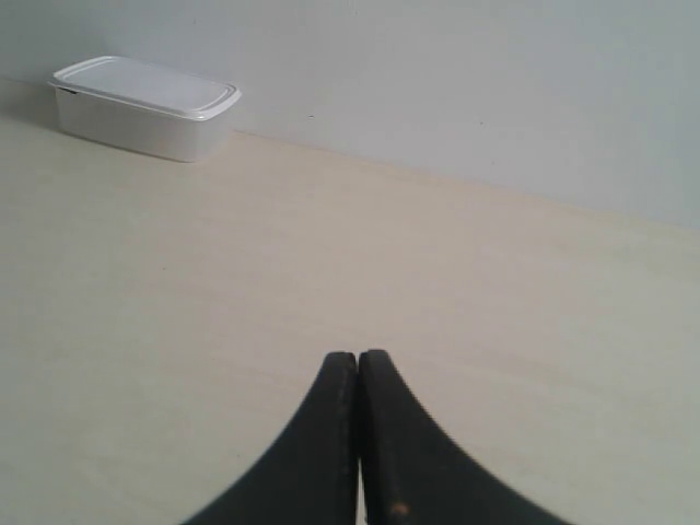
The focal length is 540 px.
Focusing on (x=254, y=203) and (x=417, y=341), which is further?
(x=254, y=203)

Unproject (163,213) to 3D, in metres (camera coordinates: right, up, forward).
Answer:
(-0.175, 0.026, 0.512)

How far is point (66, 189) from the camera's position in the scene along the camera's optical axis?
1.697 feet

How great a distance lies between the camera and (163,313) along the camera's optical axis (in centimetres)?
39.7

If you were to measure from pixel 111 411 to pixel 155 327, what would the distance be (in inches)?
2.97

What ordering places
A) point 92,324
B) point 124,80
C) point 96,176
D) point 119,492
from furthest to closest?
point 124,80 → point 96,176 → point 92,324 → point 119,492

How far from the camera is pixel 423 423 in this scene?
86mm

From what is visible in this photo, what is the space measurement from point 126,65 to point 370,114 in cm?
30.5

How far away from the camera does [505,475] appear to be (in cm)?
32.9

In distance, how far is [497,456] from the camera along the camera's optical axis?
0.340 m

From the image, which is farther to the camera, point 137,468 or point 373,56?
point 373,56

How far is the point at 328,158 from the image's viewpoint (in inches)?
27.27

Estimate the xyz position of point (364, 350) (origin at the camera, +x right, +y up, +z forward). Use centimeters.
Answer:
(1.2, -8.1, 40.1)

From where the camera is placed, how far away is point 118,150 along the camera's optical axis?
0.607m

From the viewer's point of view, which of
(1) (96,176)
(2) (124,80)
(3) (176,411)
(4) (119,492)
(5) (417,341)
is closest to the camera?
(4) (119,492)

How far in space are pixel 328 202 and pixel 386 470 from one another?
523 millimetres

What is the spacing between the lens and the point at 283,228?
1.738ft

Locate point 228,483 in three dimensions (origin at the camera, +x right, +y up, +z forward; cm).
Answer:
(-6.5, -13.1, 29.4)

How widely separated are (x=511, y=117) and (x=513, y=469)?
441mm

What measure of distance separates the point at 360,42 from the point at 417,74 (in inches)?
3.02

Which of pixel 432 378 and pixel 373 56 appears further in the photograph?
pixel 373 56

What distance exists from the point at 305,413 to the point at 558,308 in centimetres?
44.9

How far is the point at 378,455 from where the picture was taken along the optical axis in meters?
0.079
